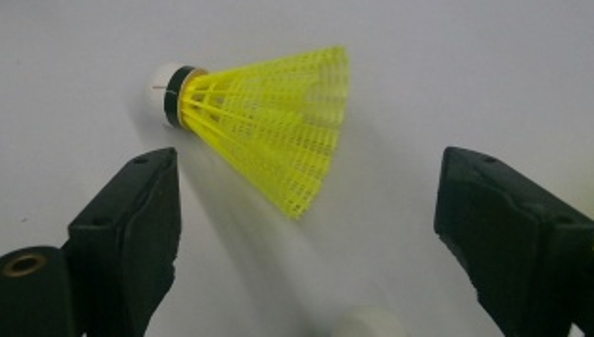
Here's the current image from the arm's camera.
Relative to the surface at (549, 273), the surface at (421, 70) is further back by 14 cm.
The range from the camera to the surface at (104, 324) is 7 cm.
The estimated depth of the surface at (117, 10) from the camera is 20 cm.
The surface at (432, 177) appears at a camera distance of 19 cm.
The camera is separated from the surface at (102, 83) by 18 cm.
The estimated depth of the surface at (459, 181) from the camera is 9 cm.
